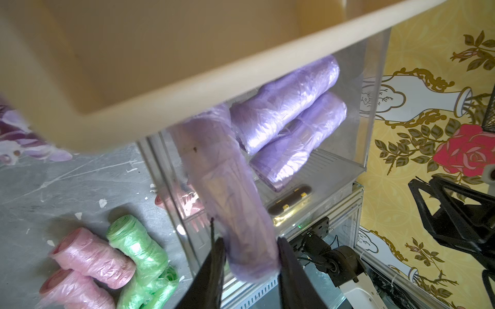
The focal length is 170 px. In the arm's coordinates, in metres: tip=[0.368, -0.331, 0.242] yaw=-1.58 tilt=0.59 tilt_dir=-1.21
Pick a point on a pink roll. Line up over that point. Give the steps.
Pink roll: at (83, 253)
Where the gripper would land: (249, 248)
Error right in the image ≈ -0.127 m
Error up in the image ≈ -0.105 m
Image right, in the arm's axes = (cos(yaw), sin(yaw)) = (cos(-1.58), sin(-1.58)) = (-0.009, -1.000)
Image up, in the arm's axes = (-sin(yaw), cos(yaw)) = (1.000, -0.009)
Move = error right * image right + error up * image up = -0.127 * (-0.009, -1.000) + (-0.105) * (1.000, -0.009) = (-0.104, 0.128) m
Target = tip + move = (0.368, -0.331) + (-0.104, 0.128) = (0.264, -0.203) m
Distance to move = sqrt((-0.104)^2 + 0.128^2) = 0.165 m
Lined up before the move (within 0.02 m)? 0.165 >= 0.02, so no
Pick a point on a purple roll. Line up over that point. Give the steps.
Purple roll: at (282, 157)
Where the gripper would land: (249, 248)
Error right in the image ≈ 0.058 m
Error up in the image ≈ 0.029 m
Image right, in the arm's axes = (cos(yaw), sin(yaw)) = (cos(-1.58), sin(-1.58)) = (-0.009, -1.000)
Image up, in the arm's axes = (-sin(yaw), cos(yaw)) = (1.000, -0.009)
Move = error right * image right + error up * image up = 0.058 * (-0.009, -1.000) + 0.029 * (1.000, -0.009) = (0.028, -0.058) m
Target = tip + move = (0.368, -0.331) + (0.028, -0.058) = (0.396, -0.389) m
Distance to move = sqrt(0.028^2 + (-0.058)^2) = 0.064 m
Lined up before the move (within 0.02 m)? 0.064 >= 0.02, so no
